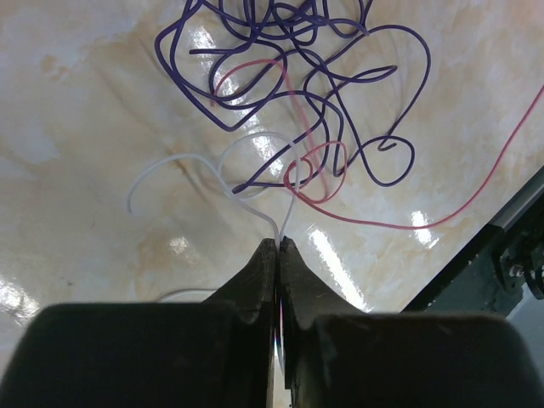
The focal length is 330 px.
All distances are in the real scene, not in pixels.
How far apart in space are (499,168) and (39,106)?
1.057 ft

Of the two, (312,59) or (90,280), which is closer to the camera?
(90,280)

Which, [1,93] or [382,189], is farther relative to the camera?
[382,189]

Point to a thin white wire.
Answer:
(191, 156)

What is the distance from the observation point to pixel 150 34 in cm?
13.5

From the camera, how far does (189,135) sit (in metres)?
0.153

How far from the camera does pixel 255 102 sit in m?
0.164

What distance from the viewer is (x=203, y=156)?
0.159 m

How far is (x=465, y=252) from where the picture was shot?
30.0 centimetres

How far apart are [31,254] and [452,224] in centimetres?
28.3

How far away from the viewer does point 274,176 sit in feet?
0.593

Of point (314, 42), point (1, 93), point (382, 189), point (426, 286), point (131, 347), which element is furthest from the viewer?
point (426, 286)

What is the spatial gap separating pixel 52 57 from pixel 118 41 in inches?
0.96

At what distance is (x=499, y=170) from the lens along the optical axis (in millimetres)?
283

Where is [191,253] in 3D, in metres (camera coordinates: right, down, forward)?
(-0.044, 0.025, 0.171)

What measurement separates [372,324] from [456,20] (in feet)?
0.807

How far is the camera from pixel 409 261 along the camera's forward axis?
10.19 inches

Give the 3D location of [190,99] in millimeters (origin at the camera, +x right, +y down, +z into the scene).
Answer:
(-39, -47, 149)
